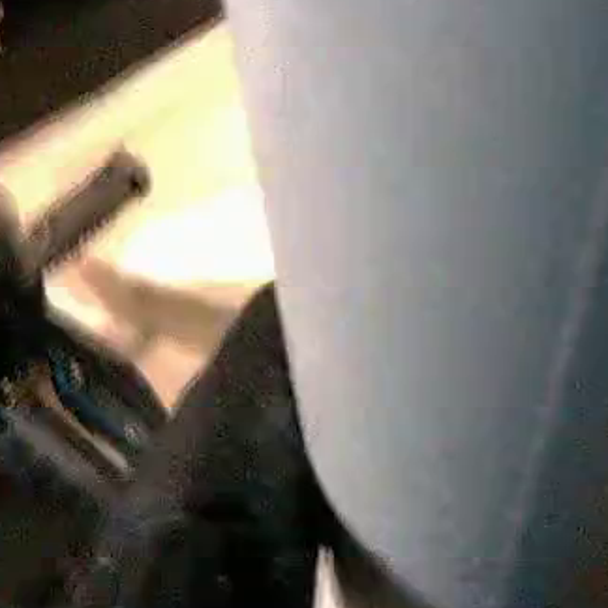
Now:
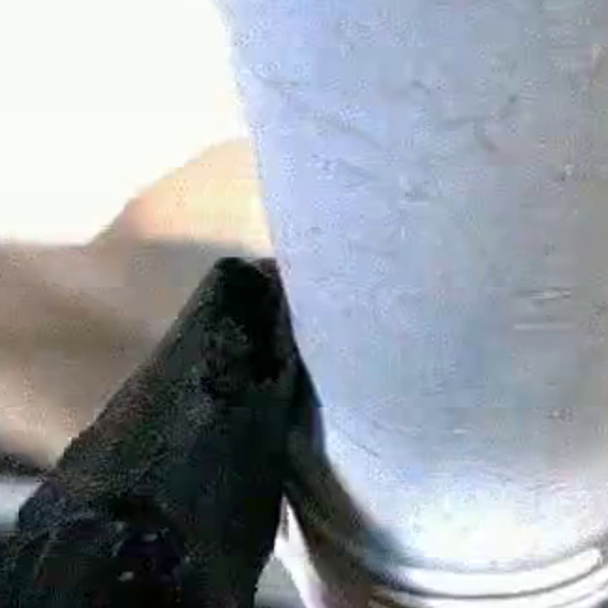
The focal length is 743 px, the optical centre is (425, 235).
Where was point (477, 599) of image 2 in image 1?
out of view
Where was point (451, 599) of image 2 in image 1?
out of view
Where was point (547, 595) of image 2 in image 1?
out of view
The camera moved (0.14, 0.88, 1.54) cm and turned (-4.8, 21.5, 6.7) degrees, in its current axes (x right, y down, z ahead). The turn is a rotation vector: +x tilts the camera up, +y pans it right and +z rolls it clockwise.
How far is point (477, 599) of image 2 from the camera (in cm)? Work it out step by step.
Match in image 1: out of view, so can't triangulate
Depth by eye ≈ 7.6 cm
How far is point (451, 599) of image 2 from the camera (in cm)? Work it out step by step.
Match in image 1: out of view, so can't triangulate
Depth by eye ≈ 7.6 cm
